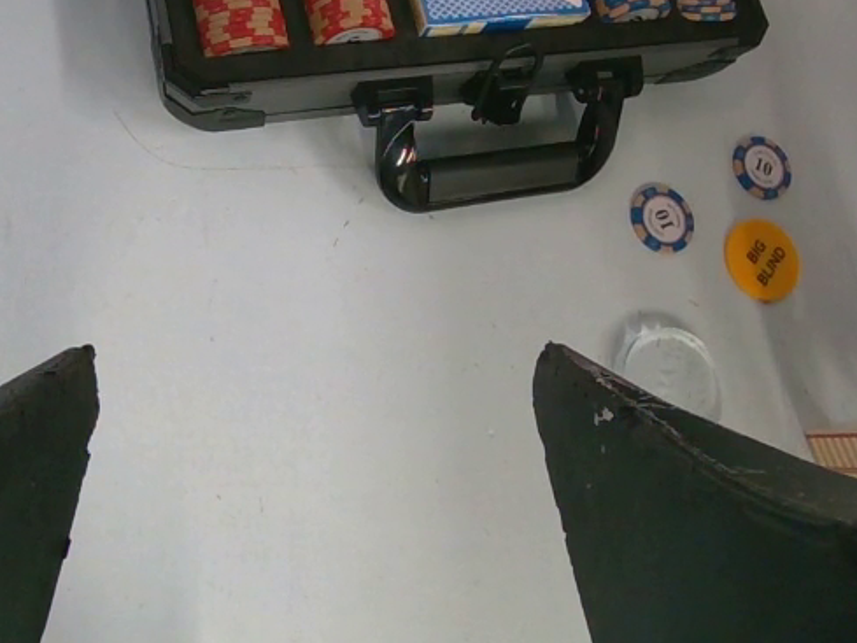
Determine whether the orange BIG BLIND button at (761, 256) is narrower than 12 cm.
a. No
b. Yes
b
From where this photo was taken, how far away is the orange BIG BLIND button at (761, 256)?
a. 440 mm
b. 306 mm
a
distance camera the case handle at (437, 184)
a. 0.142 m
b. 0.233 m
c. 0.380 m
c
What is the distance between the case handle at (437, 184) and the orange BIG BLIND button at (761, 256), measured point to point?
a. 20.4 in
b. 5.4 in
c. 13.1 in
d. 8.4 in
d
